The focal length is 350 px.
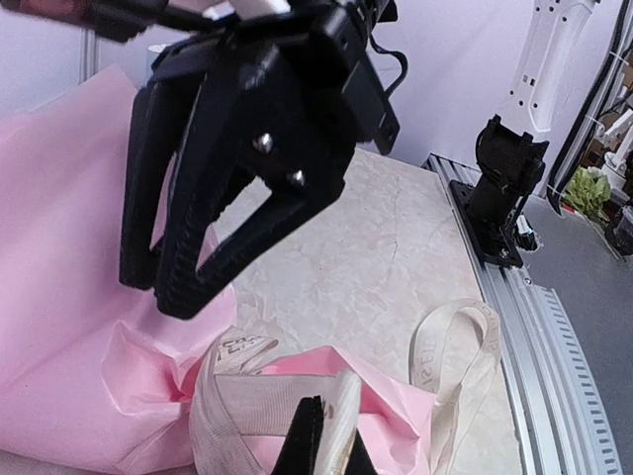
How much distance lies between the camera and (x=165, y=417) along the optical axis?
0.411 feet

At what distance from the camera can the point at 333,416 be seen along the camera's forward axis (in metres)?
0.080

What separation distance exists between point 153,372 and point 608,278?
0.645 metres

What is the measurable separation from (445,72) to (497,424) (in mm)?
558

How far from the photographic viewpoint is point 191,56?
105 mm

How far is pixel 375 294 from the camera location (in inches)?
11.91

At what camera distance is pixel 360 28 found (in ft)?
0.317

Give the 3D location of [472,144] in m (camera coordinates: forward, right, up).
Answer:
(0.634, 0.308, 0.185)

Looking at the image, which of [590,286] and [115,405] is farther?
[590,286]

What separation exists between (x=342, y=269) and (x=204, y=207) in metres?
0.234

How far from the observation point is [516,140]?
365mm

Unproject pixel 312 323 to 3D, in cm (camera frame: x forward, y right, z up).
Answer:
(26.1, -0.4, -6.4)

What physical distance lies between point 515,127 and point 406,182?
0.187m

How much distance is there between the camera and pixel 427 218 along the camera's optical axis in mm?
435

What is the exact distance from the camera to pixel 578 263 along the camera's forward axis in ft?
1.482

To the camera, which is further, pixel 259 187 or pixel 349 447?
pixel 259 187

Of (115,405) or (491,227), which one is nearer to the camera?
(115,405)
